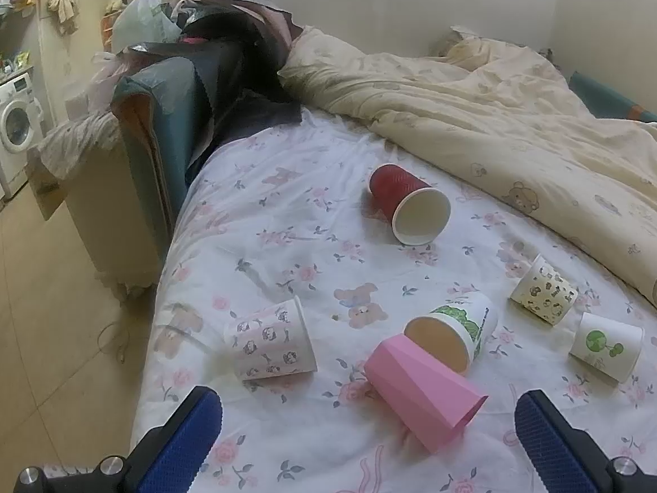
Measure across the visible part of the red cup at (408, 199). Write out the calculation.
Actual span ≈ 7.4 cm
Opposite edges: (391, 228), (420, 180)
Span in the image = sqrt((420 - 391)^2 + (228 - 180)^2) = 56 px
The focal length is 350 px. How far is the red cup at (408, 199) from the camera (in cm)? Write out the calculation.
Depth = focal length * actual span / span in the image = 350 * 7.4 / 56 = 46.2 cm
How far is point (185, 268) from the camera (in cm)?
36.1
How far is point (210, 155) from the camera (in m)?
0.545
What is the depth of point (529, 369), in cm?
34.1
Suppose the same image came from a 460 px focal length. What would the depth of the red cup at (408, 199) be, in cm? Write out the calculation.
Depth = focal length * actual span / span in the image = 460 * 7.4 / 56 = 60.8 cm
